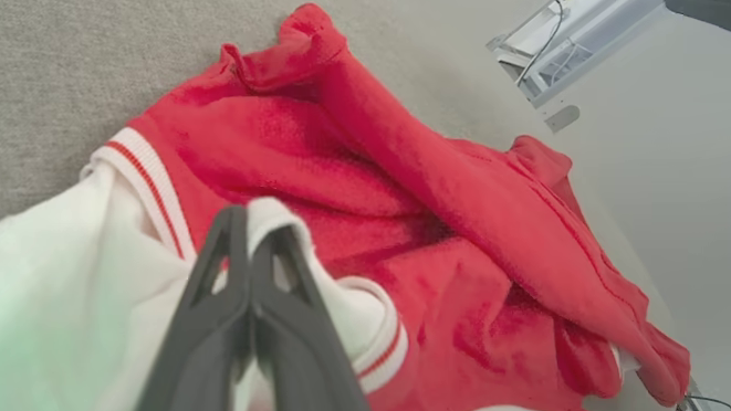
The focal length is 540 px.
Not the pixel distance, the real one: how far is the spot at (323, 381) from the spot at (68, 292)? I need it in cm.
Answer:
Just about 9 cm.
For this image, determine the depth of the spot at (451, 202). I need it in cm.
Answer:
Estimated at 25 cm.
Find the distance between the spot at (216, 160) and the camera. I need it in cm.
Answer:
18 cm, roughly.
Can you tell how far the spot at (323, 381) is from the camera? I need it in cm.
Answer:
Its depth is about 7 cm.
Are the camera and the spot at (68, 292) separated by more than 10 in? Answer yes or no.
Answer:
no
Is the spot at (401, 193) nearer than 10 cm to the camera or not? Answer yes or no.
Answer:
no
